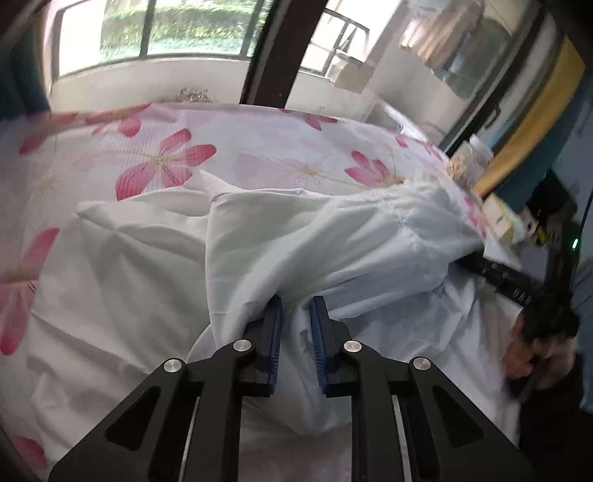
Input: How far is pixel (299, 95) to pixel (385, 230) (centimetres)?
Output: They're about 191.4 cm apart.
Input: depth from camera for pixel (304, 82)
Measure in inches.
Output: I'd estimate 60.0 in.
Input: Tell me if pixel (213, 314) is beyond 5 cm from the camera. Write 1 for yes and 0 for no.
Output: 1
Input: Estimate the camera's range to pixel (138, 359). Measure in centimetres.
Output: 8.1 cm.
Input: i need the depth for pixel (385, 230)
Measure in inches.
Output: Roughly 5.6 in from the viewpoint.
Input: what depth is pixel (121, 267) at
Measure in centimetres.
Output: It's roughly 9.9 cm from the lens.
